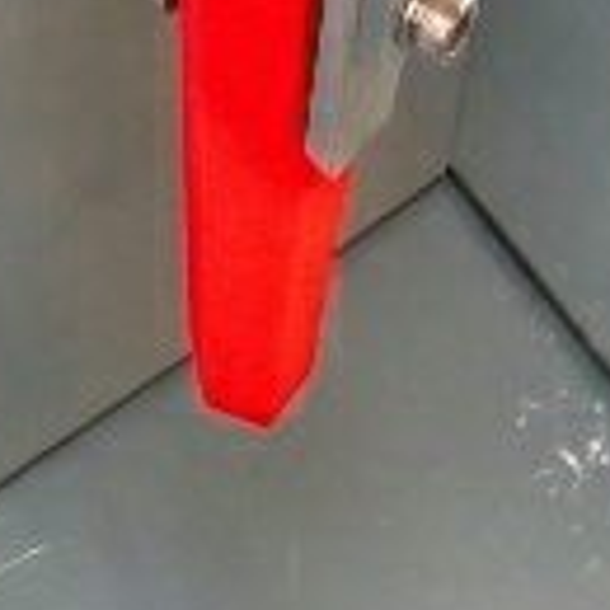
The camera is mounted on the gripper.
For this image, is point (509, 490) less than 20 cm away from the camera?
Nope
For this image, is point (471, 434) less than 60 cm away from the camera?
Yep
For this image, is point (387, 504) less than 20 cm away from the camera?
Nope
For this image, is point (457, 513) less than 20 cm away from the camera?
Nope
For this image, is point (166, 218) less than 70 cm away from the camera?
Yep
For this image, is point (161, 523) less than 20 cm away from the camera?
Nope
